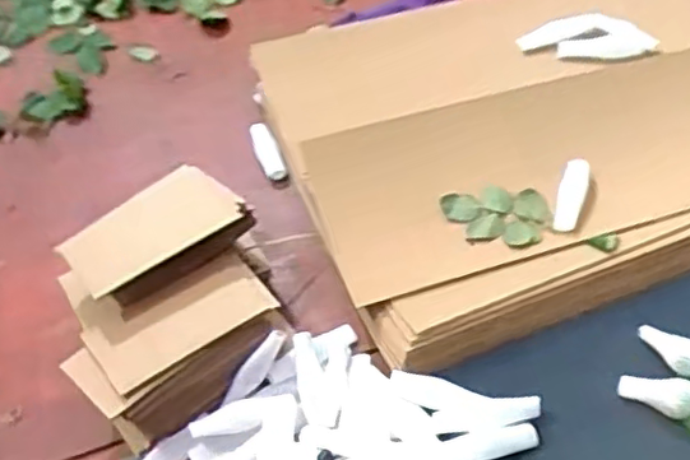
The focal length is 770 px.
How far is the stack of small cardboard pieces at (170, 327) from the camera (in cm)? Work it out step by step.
Edge pixels: (61, 370), (255, 242)
True size ≈ 20.6 cm
Size in pixels = √((255 - 61)² + (370 - 242)²) = 232 px
Depth = focal length · true size / size in pixels = 770 · 20.6 / 232 = 68.4 cm
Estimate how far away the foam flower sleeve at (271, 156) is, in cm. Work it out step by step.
Edge pixels: (255, 123), (279, 182)
True size ≈ 7.4 cm
Size in pixels = √((279 - 255)² + (182 - 123)²) = 64 px
Depth = focal length · true size / size in pixels = 770 · 7.4 / 64 = 89.0 cm
